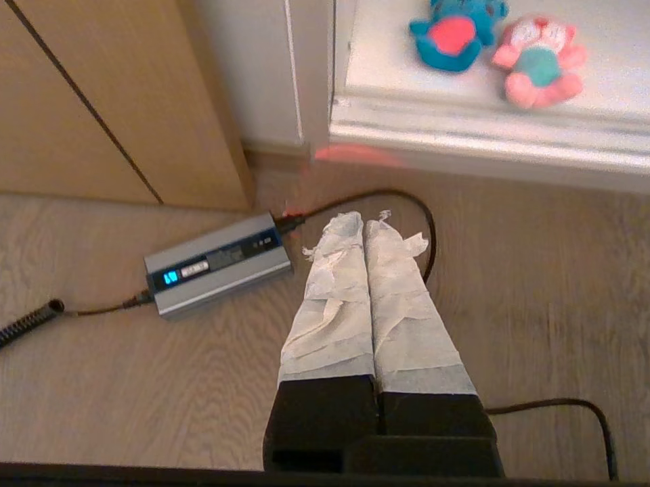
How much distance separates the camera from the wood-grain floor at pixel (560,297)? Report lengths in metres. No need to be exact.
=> 0.71 m
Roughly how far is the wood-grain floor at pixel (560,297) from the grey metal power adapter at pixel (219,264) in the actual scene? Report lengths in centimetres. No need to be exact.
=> 55 cm
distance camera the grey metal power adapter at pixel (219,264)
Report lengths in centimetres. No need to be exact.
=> 69 cm
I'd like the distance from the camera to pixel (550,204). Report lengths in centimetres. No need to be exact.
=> 77 cm
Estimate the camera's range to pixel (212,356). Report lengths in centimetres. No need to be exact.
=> 68 cm
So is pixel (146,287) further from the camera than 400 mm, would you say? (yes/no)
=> Yes
